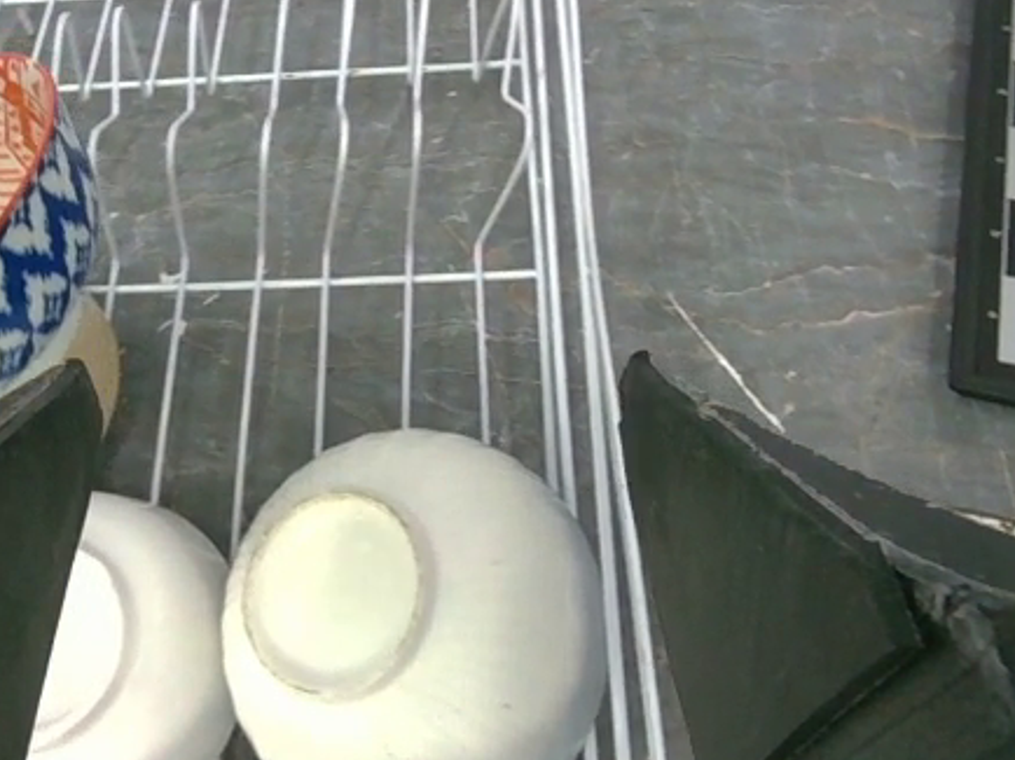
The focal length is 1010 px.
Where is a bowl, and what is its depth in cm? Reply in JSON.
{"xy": [410, 616], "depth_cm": 25.4}
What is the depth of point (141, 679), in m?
0.290
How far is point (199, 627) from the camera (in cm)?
30.5
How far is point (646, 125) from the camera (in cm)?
44.9
